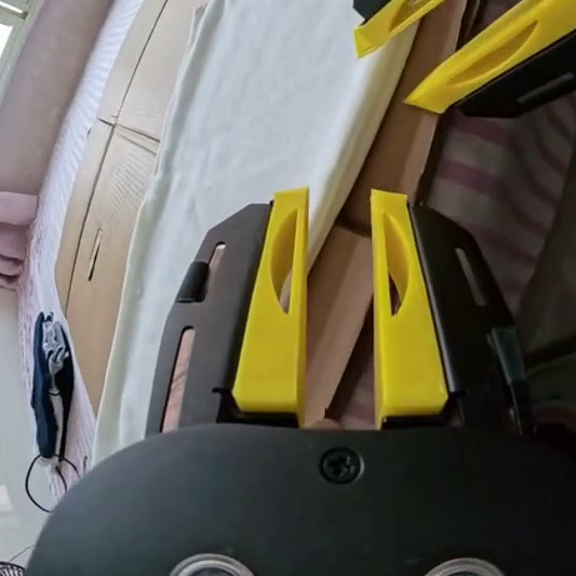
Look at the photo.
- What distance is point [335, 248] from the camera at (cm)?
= 25.3
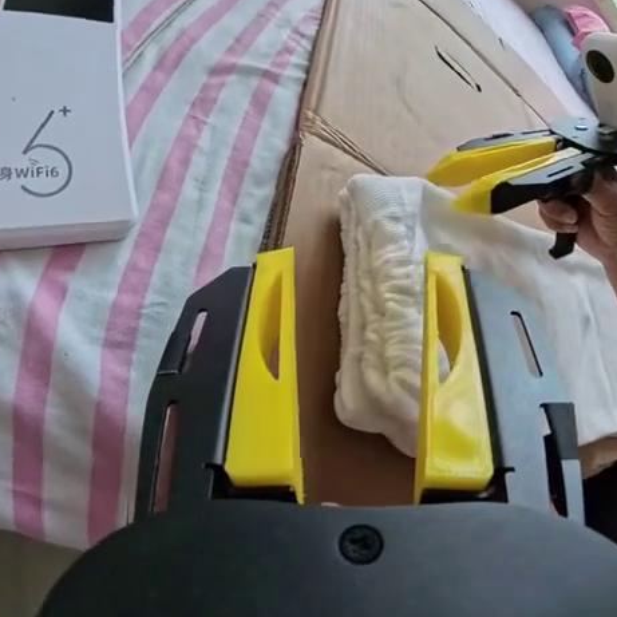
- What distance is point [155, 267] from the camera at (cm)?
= 22.0
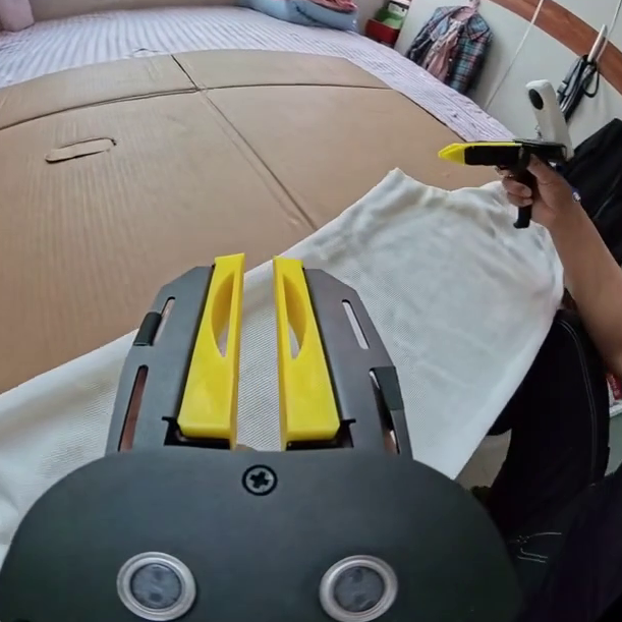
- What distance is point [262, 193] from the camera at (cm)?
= 39.8
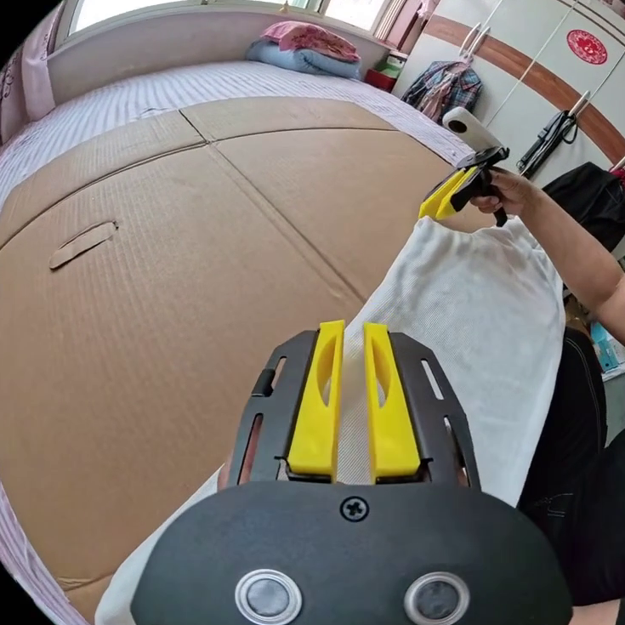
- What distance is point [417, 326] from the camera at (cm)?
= 28.5
